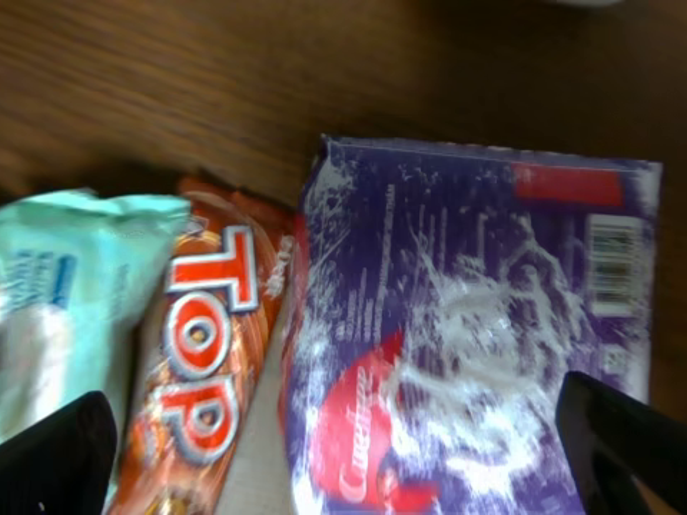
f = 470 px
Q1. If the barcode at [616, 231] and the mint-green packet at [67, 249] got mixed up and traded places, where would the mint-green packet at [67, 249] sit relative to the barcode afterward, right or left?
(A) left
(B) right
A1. B

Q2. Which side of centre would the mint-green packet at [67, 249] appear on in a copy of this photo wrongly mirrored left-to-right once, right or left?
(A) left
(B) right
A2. B

